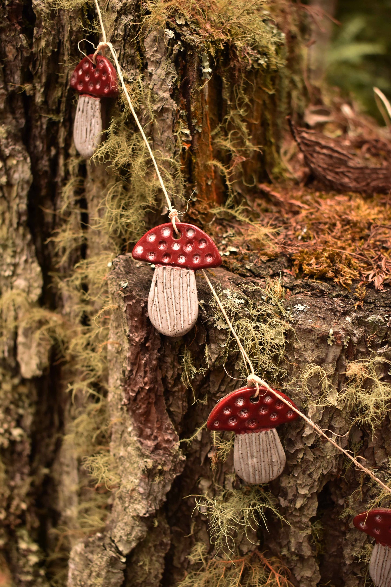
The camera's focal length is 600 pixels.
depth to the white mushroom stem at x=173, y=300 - 40.5 centimeters
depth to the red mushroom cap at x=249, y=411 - 39.7 centimeters
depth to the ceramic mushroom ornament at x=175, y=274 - 40.5 centimeters
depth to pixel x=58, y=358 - 56.4 centimeters
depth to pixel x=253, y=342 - 42.0 centimeters
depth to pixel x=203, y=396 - 44.9 centimeters
